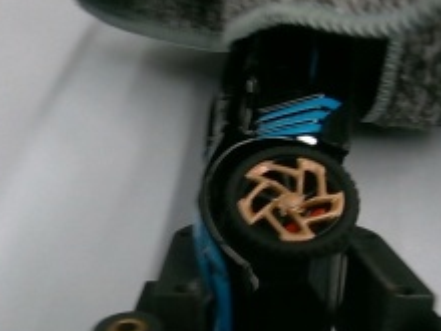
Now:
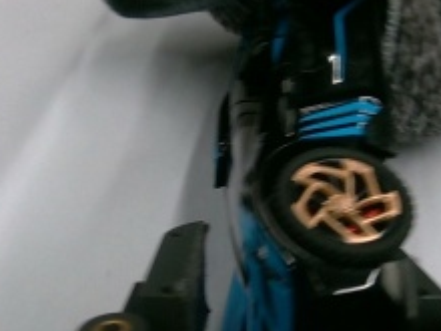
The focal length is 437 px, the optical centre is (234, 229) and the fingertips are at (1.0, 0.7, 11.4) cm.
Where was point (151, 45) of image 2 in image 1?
[140, 49]
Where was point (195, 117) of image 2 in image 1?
[184, 120]
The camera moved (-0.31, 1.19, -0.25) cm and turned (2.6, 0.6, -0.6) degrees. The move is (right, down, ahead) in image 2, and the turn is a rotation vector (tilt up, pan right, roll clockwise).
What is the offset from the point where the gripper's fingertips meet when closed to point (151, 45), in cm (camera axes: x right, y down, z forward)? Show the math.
Same point in image 1: (140, 49)
Lens distortion: small
Without the rotation = (140, 49) rotated by (-2.6, -0.6, 0.6) degrees = (139, 70)
Parallax in y = 70 - 45 = 25 px
Pixels from centre = 70 - 229 = -159 px
Depth = (focal length * move down - pixels from centre * move ahead) / parallax = (437 * 1.19 - (-159) * (-0.25)) / 25 = (520.03 - 39.75) / 25 = 480.28 / 25 = 19.2 cm
Right of the camera = (x - centre x) * depth / focal length = (151 - 234) * 19.2 / 437 = -3.6 cm
Down from the camera = (y - centre y) * depth / focal length = (45 - 229) * 19.2 / 437 = -8.1 cm
Offset = (right, down, depth) - fingertips = (-3.6, -8.1, 19.2) - (1.0, 0.7, 11.4) = (-4.6, -8.8, 7.8) cm
Would the fingertips close on that exact spot? no
